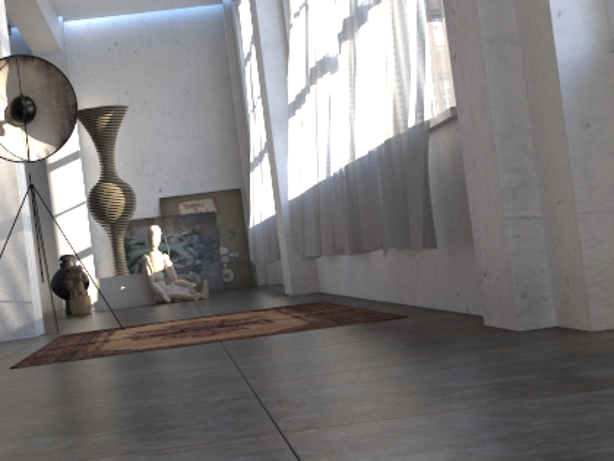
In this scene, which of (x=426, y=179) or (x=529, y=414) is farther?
(x=426, y=179)

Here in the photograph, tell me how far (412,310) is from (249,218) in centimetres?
1163

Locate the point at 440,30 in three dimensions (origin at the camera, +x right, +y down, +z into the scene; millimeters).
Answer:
(613, -922, 5997)

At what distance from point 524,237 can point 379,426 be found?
200 centimetres

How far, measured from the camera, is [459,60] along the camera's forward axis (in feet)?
15.4

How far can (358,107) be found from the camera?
6.84 m

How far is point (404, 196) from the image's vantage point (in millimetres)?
5666

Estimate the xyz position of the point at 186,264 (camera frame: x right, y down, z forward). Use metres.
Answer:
(-1.67, 0.46, 17.84)

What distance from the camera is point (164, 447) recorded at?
2531 millimetres

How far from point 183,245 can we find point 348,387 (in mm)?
14785

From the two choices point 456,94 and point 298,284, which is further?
point 298,284

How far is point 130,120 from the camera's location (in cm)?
1806

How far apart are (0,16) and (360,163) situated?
3743mm

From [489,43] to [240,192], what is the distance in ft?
45.7

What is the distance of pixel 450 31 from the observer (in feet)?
15.6

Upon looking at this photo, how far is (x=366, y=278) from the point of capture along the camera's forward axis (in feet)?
27.8

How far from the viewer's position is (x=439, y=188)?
232 inches

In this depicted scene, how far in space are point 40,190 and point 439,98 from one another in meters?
12.5

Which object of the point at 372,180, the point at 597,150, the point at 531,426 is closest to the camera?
the point at 531,426

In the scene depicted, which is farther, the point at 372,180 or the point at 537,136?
the point at 372,180

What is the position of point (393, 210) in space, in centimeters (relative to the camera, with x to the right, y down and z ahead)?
(38, -9, 569)

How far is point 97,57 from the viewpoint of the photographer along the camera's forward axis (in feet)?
59.2

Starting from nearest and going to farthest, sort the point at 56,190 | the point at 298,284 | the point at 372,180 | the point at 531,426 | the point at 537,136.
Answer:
the point at 531,426 → the point at 537,136 → the point at 372,180 → the point at 298,284 → the point at 56,190
